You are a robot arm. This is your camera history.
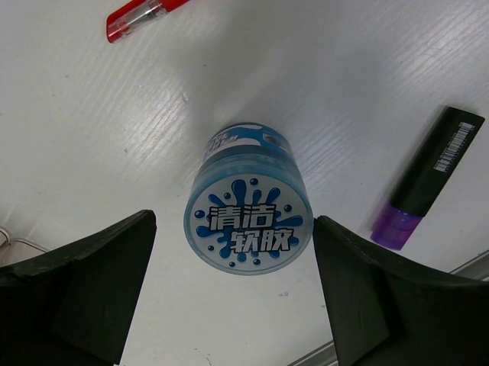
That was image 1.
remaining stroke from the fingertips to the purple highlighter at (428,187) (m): 0.044
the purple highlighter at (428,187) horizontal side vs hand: right
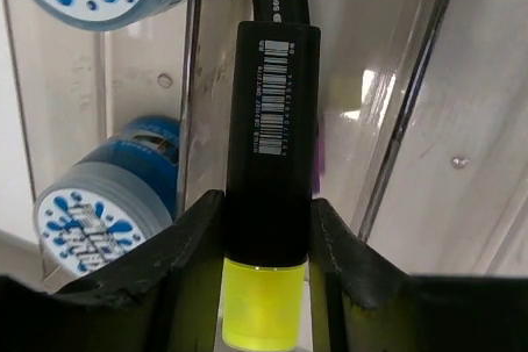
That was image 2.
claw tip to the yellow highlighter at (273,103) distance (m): 0.034
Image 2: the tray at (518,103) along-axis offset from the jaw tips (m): 0.066
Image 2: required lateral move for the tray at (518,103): right
